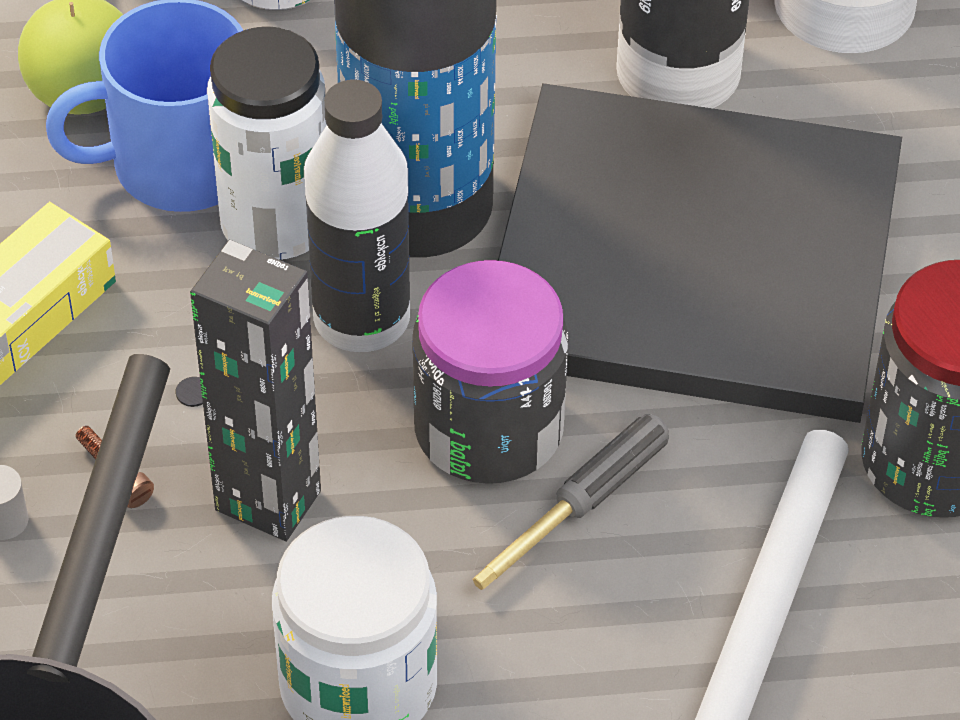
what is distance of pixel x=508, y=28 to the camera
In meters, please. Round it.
1.8
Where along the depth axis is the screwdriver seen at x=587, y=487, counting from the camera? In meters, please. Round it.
1.5
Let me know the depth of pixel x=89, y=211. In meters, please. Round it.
1.7
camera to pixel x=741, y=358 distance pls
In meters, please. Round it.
1.6
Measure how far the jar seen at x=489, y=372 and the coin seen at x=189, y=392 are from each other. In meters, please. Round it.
0.2
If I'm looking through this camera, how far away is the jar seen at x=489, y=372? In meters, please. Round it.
1.5
